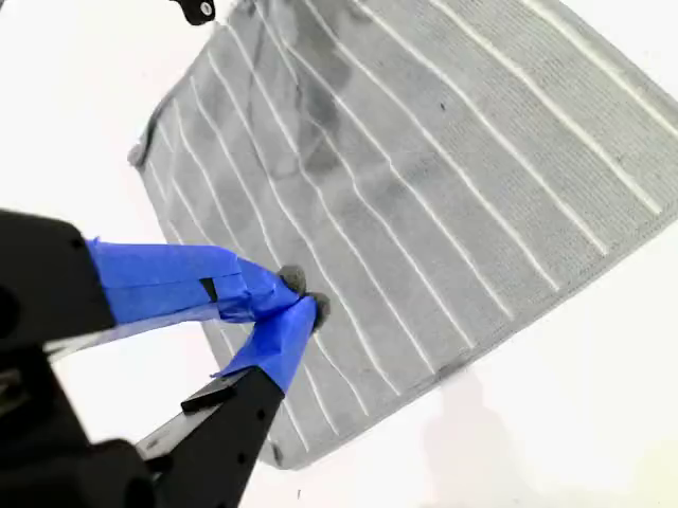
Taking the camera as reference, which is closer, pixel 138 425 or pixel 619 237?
pixel 619 237

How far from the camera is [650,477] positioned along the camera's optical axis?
0.673 feet

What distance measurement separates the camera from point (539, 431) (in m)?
0.227

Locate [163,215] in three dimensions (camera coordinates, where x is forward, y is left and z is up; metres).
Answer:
(0.412, 0.154, 0.033)

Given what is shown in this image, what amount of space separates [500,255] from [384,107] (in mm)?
114

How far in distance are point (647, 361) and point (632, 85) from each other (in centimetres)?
12.1

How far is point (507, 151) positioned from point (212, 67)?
0.830 ft

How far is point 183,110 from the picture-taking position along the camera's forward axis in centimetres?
40.2

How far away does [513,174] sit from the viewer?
0.241 metres

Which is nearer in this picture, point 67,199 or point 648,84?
point 648,84

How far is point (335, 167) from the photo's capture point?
0.306 m

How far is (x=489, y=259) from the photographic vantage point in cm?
24.5

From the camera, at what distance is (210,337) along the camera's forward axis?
36.4cm

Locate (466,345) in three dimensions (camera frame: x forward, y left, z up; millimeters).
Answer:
(248, -64, -48)

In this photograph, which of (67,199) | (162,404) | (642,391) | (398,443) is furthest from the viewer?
(67,199)

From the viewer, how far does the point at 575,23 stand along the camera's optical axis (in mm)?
227

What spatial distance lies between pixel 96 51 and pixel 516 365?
502 mm

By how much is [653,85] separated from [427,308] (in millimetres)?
146

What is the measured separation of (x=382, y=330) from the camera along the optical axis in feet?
0.910

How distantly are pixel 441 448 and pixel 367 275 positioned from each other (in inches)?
4.04

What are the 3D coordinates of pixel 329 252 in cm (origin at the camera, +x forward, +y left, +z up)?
(30.4, 0.8, 0.1)

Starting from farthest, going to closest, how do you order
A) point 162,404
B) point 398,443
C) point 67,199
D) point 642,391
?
point 67,199
point 162,404
point 398,443
point 642,391

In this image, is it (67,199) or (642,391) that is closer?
(642,391)
